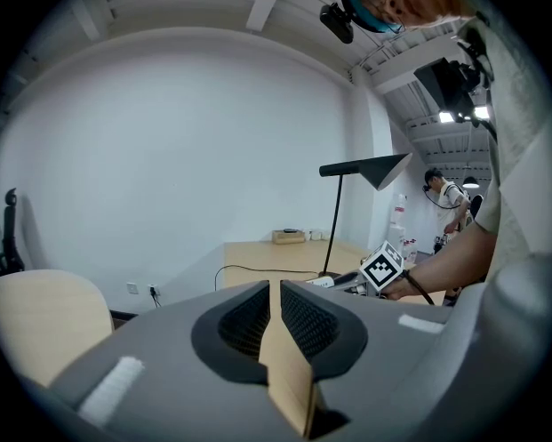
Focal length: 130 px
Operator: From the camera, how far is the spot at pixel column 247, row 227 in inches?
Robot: 38.2 inches
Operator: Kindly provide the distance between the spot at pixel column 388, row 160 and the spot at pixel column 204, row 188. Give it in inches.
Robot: 37.5 inches
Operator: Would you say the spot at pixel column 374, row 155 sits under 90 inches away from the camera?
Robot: Yes
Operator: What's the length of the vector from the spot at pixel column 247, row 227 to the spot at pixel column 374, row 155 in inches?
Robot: 55.5 inches
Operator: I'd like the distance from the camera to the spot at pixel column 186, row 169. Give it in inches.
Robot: 29.6 inches
